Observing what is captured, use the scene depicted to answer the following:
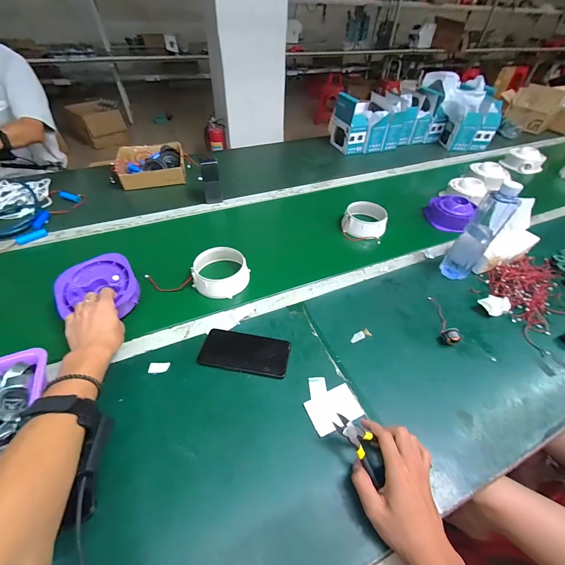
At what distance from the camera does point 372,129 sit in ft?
3.65

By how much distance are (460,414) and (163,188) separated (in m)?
0.98

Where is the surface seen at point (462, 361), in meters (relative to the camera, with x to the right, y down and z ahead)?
(0.335, 0.146, 0.500)

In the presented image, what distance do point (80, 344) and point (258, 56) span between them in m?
2.27

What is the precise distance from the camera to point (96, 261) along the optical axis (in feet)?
1.86

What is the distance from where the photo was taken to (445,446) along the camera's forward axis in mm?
403

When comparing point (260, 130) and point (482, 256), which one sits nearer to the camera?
point (482, 256)

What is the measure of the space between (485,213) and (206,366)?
2.168 ft

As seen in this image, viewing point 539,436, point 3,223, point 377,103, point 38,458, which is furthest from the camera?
point 377,103

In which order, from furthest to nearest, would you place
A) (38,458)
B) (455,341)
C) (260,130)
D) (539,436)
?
(260,130), (455,341), (539,436), (38,458)

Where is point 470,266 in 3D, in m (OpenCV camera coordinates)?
(0.457, -0.038, 0.653)

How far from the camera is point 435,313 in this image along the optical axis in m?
0.58

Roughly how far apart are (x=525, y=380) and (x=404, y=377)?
205mm

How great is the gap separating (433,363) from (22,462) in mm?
575

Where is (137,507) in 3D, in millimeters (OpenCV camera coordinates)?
(-185, 286, 343)

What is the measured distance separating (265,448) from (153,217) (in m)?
0.70

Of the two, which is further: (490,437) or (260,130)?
(260,130)

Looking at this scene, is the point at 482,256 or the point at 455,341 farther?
the point at 482,256

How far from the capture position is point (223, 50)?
6.122ft

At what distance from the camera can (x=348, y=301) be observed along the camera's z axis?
61.6 centimetres

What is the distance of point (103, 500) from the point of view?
34.3 cm

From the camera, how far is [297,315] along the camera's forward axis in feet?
1.88

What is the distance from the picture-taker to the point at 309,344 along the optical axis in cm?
52.1
